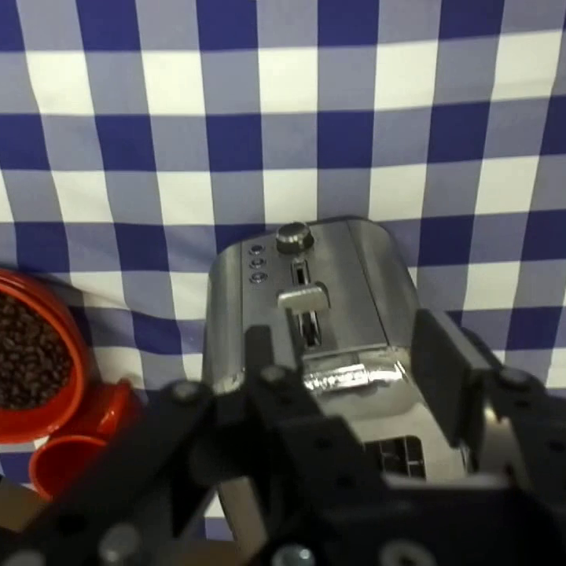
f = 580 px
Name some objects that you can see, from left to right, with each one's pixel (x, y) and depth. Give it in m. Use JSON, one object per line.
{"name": "red cup", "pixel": [104, 409], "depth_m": 0.493}
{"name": "silver metal toaster", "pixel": [337, 299], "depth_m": 0.340}

